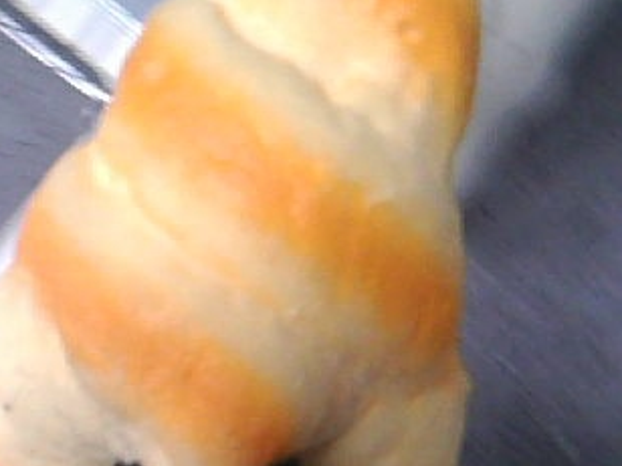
So how far away from us is the spot at pixel <598, 61> in this picture? Measure in cm. Answer: about 36.3 cm
How far from the camera would you say the spot at pixel <614, 360> is? Measure in cm. Answer: about 33.2 cm
Give the depth of the spot at pixel <114, 115> relative to the camera. Measure in cm. Answer: about 11.2 cm
The spot at pixel <138, 323> and the spot at pixel <554, 128>: how much farther off is the second one? Measure in cm. Answer: about 25.5 cm
What depth does the camera see the spot at pixel <406, 233> at? Measure in cm. Answer: about 10.9 cm
